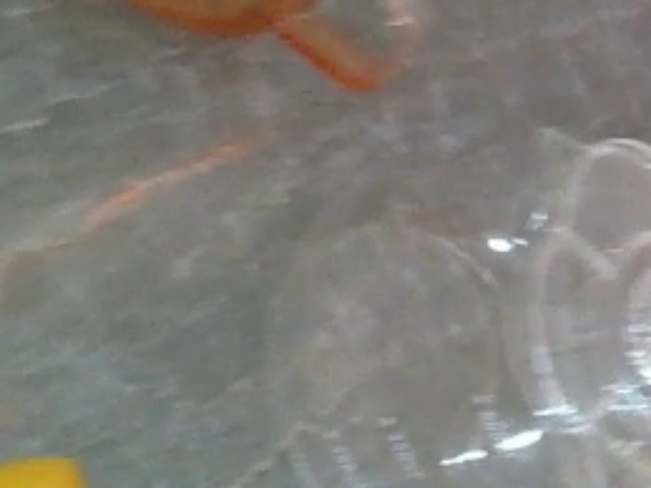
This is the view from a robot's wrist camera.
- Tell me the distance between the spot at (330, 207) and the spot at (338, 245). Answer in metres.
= 0.012
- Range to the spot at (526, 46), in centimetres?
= 38.1
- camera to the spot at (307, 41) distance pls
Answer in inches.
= 11.3
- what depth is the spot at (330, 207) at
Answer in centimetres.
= 32.1
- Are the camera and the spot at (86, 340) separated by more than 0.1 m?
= yes
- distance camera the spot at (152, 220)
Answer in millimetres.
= 289
